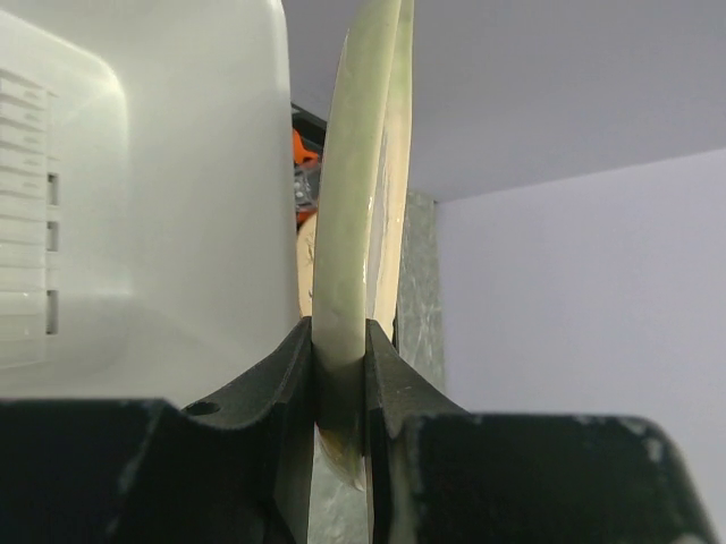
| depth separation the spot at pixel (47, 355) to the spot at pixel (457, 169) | 47.1 cm |
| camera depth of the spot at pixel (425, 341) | 79.7 cm |
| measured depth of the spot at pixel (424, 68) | 45.1 cm |
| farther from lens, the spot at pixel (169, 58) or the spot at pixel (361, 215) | The spot at pixel (169, 58) |
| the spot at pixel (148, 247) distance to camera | 32.0 cm |
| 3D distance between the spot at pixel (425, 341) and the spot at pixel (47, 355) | 61.3 cm |
